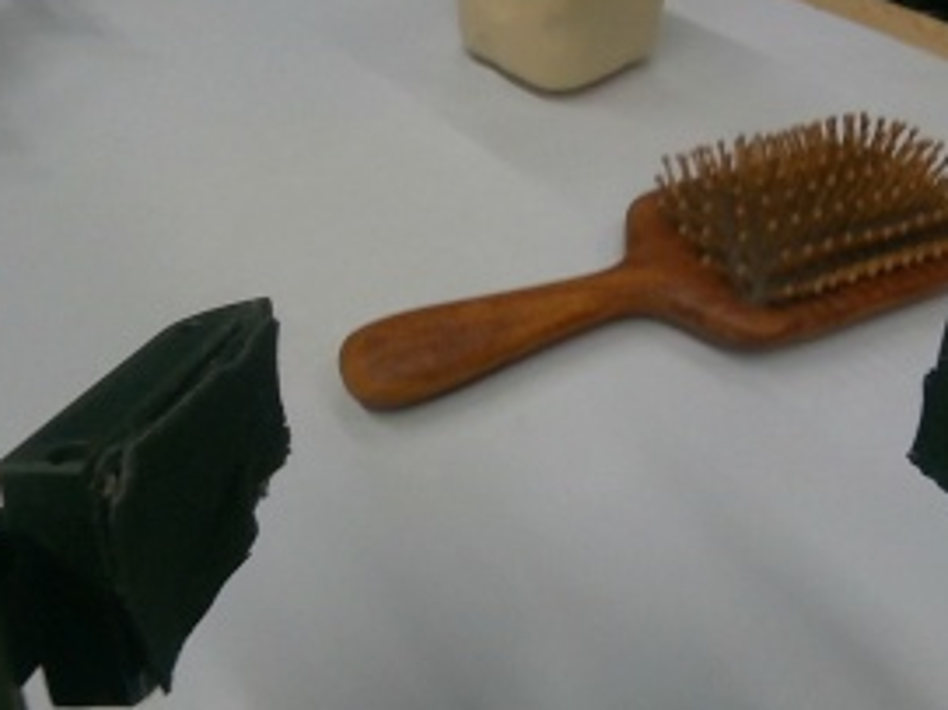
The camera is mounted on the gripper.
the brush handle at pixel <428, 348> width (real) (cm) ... 2.2
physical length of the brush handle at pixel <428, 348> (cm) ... 10.5
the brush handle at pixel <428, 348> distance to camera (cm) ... 22.7
